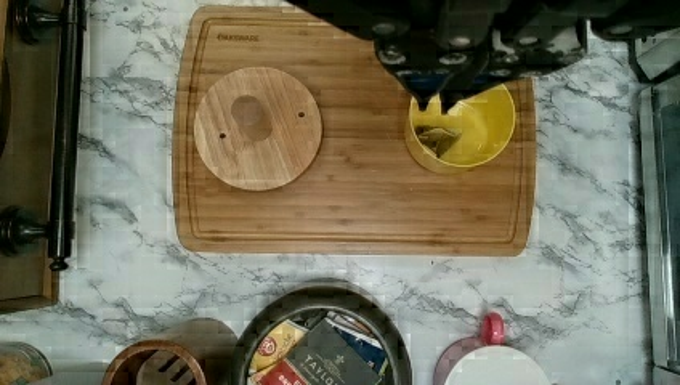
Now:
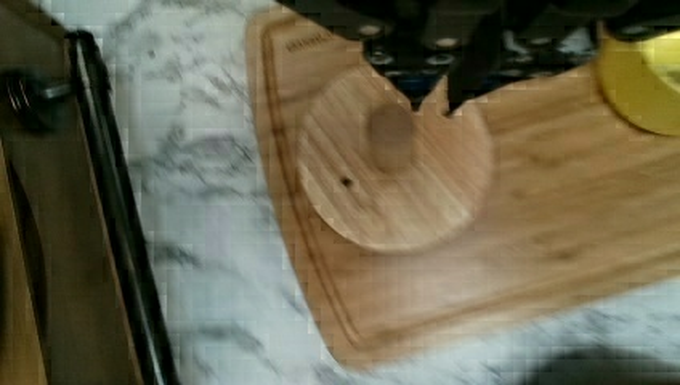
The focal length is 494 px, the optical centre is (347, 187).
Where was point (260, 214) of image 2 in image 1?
[164, 140]
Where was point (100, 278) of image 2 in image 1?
[42, 146]
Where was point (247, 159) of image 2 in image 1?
[167, 101]
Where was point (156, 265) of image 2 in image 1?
[82, 151]
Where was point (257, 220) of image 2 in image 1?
[160, 143]
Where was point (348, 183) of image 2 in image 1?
[223, 137]
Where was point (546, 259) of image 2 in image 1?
[331, 221]
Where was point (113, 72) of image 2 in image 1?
[92, 13]
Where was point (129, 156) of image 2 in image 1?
[85, 74]
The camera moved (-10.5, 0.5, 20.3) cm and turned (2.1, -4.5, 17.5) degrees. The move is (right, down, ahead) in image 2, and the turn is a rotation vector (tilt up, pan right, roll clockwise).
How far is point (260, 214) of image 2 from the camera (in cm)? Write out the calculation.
Same point in image 1: (164, 140)
Lens distortion: small
Corrected for the turn = (164, 140) rotated by (-2.1, 4.5, -17.5) degrees = (204, 209)
Shift in x = 204 - 260 = -56 px
Pixels from centre = 204 - 347 = -143 px
Depth = (focal length * move right - pixels from centre * move ahead) / shift = (494 * (-10.5) - (-143) * 20.3) / (-56) = (-5187 - (-2902.9)) / (-56) = -2284.1 / (-56) = 40.8 cm
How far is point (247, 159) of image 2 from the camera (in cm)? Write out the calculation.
Same point in image 1: (167, 101)
Lens distortion: small
Corrected for the turn = (167, 101) rotated by (-2.1, 4.5, -17.5) degrees = (196, 172)
Shift in x = 196 - 247 = -51 px
Pixels from centre = 196 - 347 = -151 px
Depth = (focal length * move right - pixels from centre * move ahead) / shift = (494 * (-10.5) - (-151) * 20.3) / (-51) = (-5187 - (-3065.3)) / (-51) = -2121.7 / (-51) = 41.6 cm
